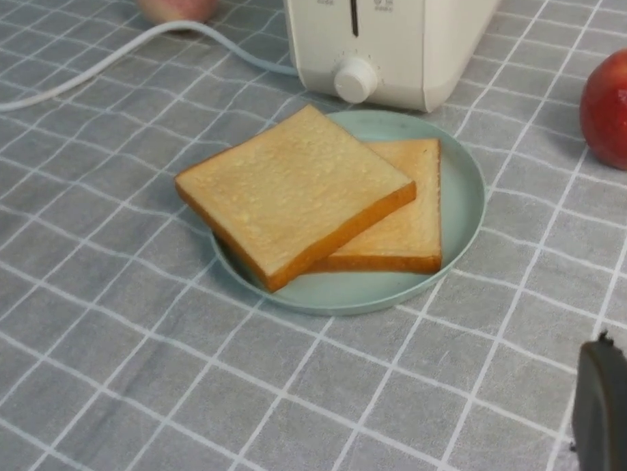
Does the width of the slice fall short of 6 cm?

no

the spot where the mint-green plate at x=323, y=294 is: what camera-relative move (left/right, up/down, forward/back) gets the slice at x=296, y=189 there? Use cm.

right: 1.9, down: 6.6, back: 1.5

